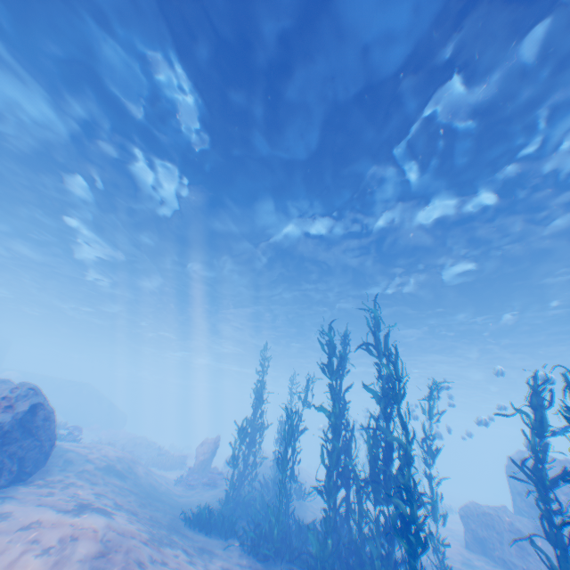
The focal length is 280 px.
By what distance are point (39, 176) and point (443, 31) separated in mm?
17455

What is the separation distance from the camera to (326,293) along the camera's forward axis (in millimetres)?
20188

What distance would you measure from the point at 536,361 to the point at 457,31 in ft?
95.4

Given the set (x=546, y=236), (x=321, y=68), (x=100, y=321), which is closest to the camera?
(x=321, y=68)

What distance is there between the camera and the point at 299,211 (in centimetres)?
1349

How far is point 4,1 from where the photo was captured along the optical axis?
7980mm

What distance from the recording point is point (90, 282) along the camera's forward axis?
81.0 feet

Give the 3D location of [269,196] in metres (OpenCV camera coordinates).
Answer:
(-0.71, -4.02, 12.94)

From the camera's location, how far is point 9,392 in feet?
29.2

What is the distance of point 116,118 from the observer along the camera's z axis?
10.6m

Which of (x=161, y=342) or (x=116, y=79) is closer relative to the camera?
(x=116, y=79)

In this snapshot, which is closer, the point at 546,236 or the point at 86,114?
the point at 86,114

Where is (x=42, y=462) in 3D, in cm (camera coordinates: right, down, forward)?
(-844, 618, 991)

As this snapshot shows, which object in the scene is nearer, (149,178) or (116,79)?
(116,79)

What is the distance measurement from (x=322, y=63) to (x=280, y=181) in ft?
14.9

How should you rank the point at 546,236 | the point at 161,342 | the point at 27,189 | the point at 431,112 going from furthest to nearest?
the point at 161,342 → the point at 27,189 → the point at 546,236 → the point at 431,112

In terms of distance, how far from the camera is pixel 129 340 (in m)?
41.3

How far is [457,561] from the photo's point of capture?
11273 millimetres

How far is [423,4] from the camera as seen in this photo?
6828 mm

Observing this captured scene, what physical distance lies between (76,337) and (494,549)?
53.3m

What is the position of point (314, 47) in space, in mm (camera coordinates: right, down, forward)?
(825, -6565, 7883)

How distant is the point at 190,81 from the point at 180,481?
2015 cm

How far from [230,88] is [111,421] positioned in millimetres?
43783
